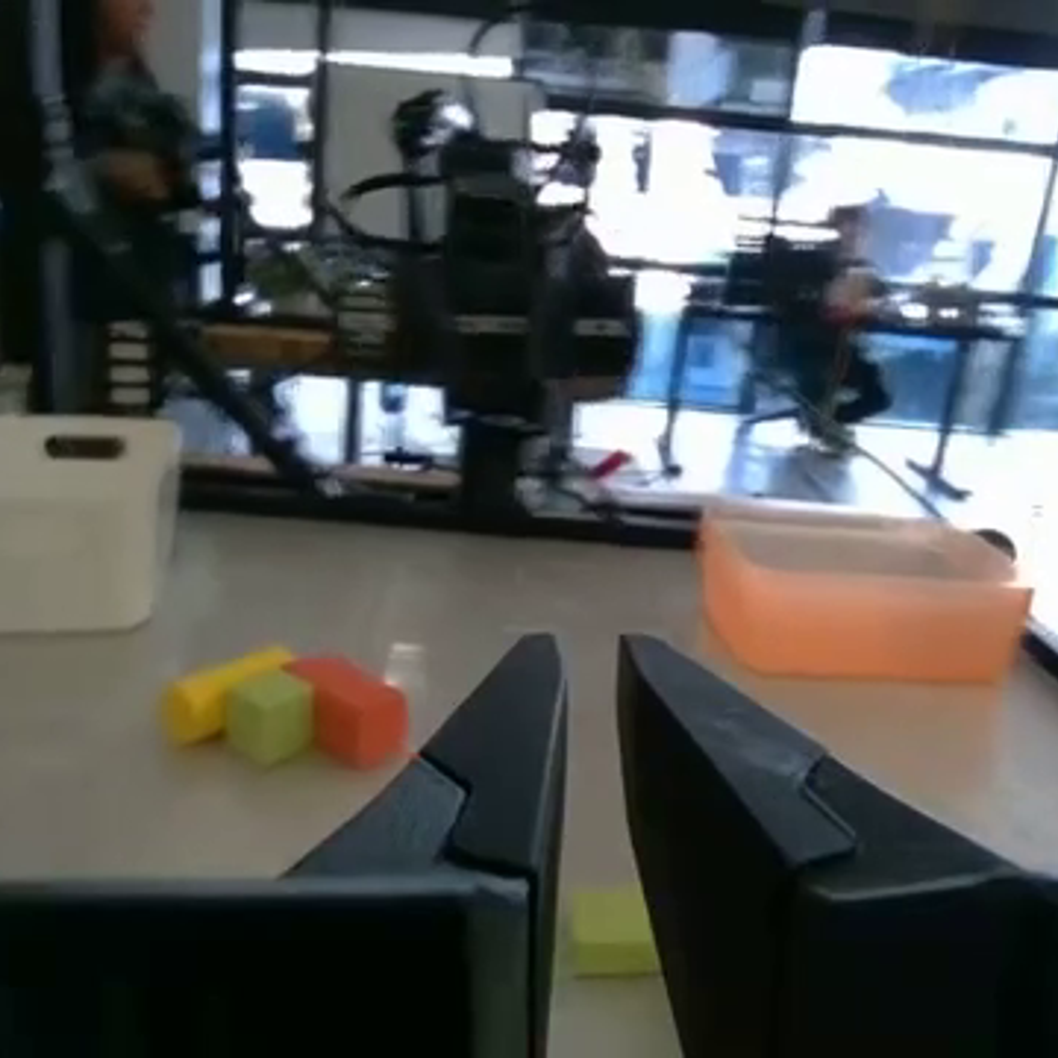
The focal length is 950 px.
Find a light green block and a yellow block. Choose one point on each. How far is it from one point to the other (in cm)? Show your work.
Light green block: pixel (268, 703), depth ≈ 42.1 cm
Yellow block: pixel (195, 695), depth ≈ 42.8 cm
Offset across the image ≈ 3.5 cm
Depth offset = 42.8 - 42.1 = 0.7 cm
Distance = √(offset across the image² + depth offset²) = √(3.5² + 0.7²) = 3.6 cm
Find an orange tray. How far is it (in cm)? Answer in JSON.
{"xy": [850, 598], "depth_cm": 53.8}
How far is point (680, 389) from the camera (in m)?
4.027
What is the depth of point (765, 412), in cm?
403.8
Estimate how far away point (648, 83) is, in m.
4.136
